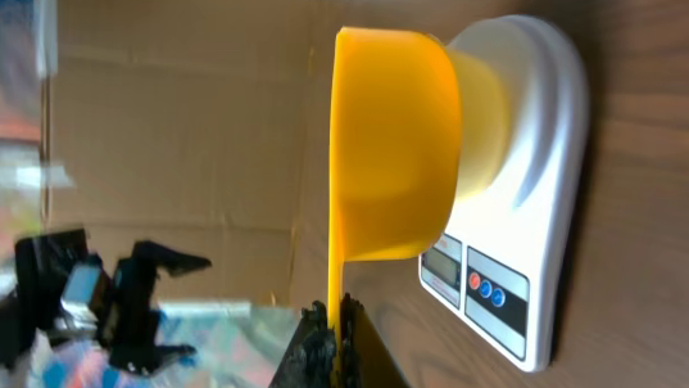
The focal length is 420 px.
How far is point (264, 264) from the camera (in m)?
1.10
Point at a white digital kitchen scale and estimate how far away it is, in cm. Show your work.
Position in the image: (490, 266)
Edge pixels: (483, 338), (527, 17)
Span in pixels = sqrt((527 - 483)^2 + (338 - 17)^2) = 324 px
Actual span ≈ 21.3 cm
Distance from the camera = focal length * actual span / span in pixels = 420 * 21.3 / 324 = 27.6 cm
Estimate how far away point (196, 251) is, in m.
1.06
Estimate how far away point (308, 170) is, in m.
0.99
